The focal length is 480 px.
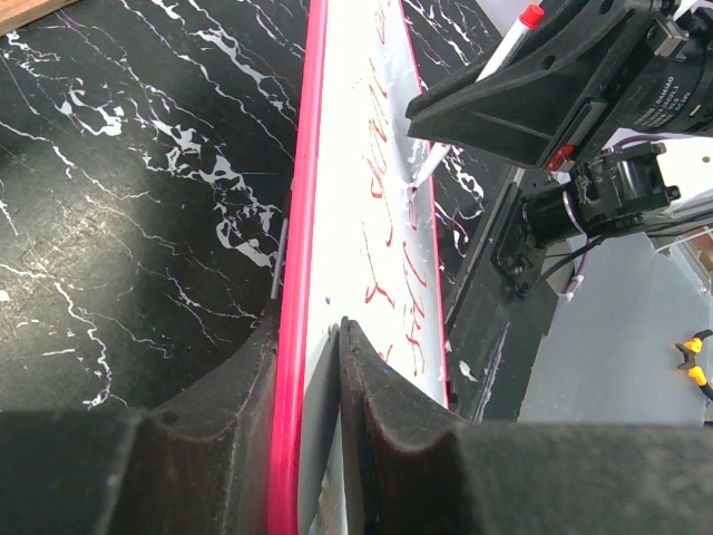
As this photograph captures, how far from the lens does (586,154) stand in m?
0.282

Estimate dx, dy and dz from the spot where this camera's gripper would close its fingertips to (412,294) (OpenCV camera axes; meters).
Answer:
(0.047, -0.004, 0.131)

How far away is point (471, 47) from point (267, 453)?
25.40 inches

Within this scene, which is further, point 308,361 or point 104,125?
point 104,125

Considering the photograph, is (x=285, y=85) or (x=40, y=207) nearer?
(x=40, y=207)

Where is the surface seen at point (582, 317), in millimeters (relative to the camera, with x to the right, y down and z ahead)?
(286, 63, 636)

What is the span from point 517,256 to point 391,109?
1.089 feet

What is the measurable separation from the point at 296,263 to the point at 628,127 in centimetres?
24.0

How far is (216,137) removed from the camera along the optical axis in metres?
0.366

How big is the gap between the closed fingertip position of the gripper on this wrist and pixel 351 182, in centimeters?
6.3

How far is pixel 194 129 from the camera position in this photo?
0.356m

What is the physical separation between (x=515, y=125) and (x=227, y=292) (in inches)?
8.49

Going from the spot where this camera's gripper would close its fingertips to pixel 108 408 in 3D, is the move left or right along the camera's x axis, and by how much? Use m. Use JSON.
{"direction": "left", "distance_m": 0.133}

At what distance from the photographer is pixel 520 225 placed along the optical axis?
583 mm

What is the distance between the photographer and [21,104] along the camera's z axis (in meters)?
0.284

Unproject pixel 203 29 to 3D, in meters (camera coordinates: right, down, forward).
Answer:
(-0.125, -0.194, 0.382)

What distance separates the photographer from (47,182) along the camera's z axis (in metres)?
0.283

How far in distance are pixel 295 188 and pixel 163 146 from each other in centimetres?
24.3

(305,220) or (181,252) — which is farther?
(181,252)

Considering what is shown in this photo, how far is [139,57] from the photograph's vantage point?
342 mm

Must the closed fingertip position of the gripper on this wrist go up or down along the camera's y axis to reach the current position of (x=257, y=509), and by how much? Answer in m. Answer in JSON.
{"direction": "down", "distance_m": 0.027}

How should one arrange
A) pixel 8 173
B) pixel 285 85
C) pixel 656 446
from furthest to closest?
1. pixel 285 85
2. pixel 8 173
3. pixel 656 446

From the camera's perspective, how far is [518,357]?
53.3 cm

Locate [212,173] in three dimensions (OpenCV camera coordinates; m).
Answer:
(-0.109, -0.071, 0.356)

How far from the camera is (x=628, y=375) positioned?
0.677 m

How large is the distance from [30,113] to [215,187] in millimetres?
127

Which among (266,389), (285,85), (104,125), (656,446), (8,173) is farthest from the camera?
(285,85)
